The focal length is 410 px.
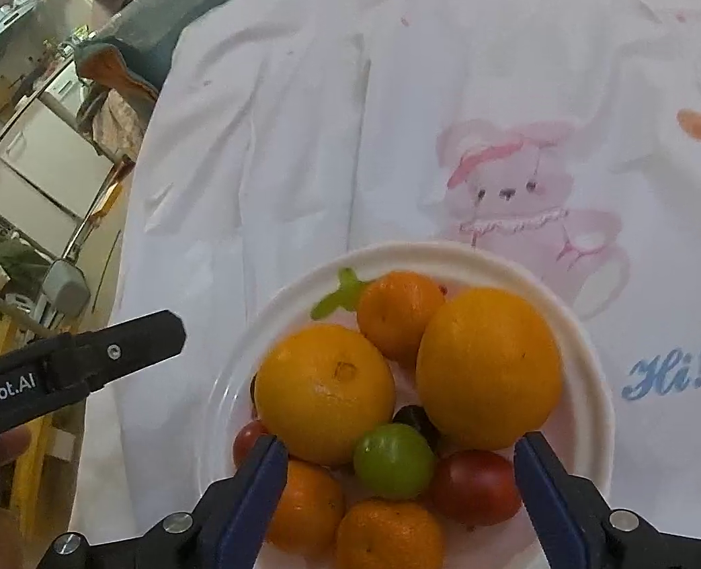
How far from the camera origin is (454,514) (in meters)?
0.14

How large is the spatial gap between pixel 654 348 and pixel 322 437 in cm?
14.6

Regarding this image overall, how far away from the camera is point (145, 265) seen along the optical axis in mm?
294

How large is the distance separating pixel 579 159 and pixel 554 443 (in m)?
0.16

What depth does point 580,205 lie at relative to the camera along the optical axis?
0.627 ft

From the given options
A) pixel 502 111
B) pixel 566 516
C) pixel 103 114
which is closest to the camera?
pixel 566 516

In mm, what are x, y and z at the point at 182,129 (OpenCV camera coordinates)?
(-176, -162, 384)

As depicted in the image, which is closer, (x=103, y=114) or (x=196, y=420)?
(x=196, y=420)

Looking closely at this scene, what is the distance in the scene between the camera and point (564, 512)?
0.07 metres

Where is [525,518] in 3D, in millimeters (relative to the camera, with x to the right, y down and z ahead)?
(67, 91, 133)

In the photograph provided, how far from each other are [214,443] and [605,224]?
232 mm

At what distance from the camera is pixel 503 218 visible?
20.9cm

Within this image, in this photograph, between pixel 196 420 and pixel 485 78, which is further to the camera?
pixel 485 78

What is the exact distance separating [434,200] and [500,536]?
0.606ft

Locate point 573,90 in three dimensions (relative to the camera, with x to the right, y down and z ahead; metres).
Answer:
(0.147, -0.140, 0.233)

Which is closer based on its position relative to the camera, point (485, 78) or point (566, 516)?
point (566, 516)

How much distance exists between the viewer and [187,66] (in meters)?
0.40

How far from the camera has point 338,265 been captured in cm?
22.6

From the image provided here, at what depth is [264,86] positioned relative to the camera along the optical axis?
0.41 metres

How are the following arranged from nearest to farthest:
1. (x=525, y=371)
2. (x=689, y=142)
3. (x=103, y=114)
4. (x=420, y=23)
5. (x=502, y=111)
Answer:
(x=525, y=371)
(x=689, y=142)
(x=502, y=111)
(x=420, y=23)
(x=103, y=114)

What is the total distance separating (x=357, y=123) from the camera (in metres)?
0.30

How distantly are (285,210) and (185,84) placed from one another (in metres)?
0.25

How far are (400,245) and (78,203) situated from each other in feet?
8.36
